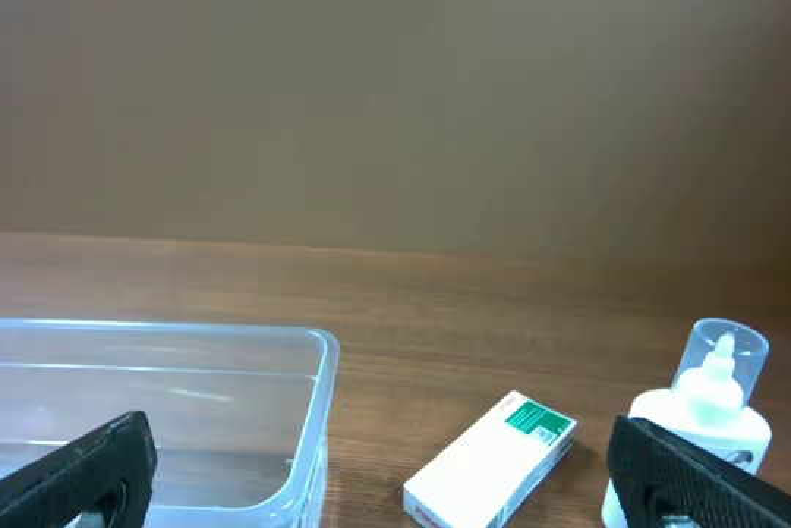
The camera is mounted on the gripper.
### Which direction, right or left, would the bottle near (699, 409) travel in this view if relocated to the gripper's other side?
left

### During a right-to-left gripper sweep in the camera's view, is the bottle near (699, 409) reached after or before the gripper's present spot?
before

### Going by the picture, should the container near (35, 379) be shifted left or right to make it more off-centre?
left

